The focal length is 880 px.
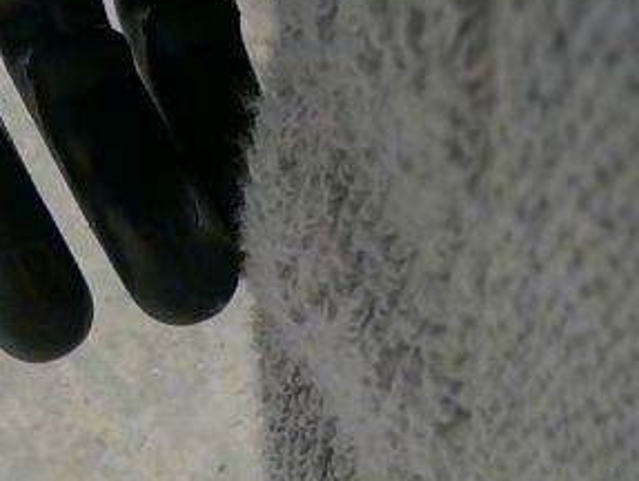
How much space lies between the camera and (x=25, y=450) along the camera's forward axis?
2.122 ft

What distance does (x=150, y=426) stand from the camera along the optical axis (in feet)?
2.195

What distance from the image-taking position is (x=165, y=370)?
2.224 ft

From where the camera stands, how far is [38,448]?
0.649 metres

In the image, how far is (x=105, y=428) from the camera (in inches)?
26.05

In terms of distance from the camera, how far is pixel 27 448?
647 mm

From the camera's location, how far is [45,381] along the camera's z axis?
2.156 feet

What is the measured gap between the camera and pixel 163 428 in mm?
671
